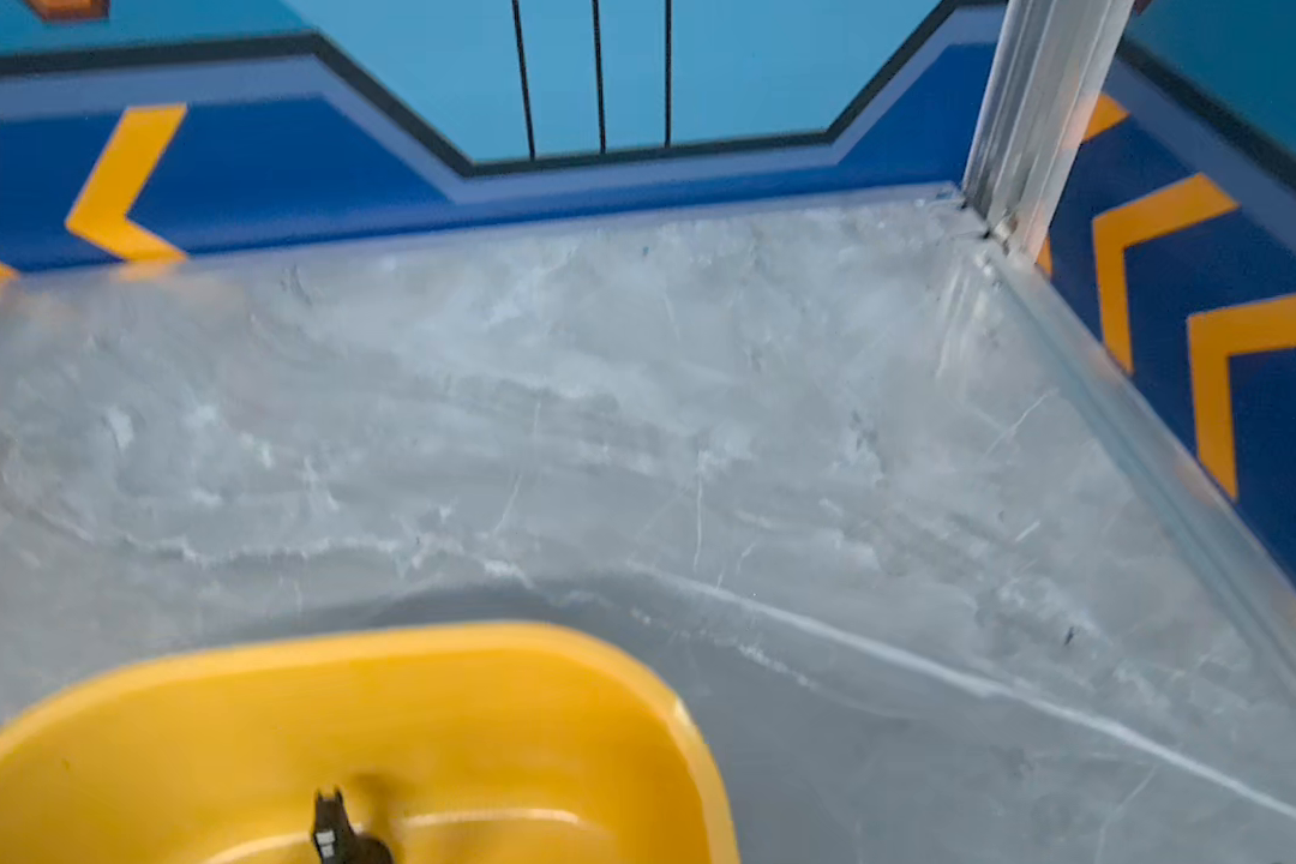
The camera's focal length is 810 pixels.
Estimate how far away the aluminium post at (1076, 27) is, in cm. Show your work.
Real size ≈ 5.6 cm
Edges: (1009, 2), (1117, 42)
Size in the image = √((1117 - 1009)² + (42 - 2)²) = 115 px
Distance from the camera = focal length · real size / size in the image = 810 · 5.6 / 115 = 39.4 cm
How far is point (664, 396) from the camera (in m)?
0.33
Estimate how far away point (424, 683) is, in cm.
18.6
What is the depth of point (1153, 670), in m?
0.25
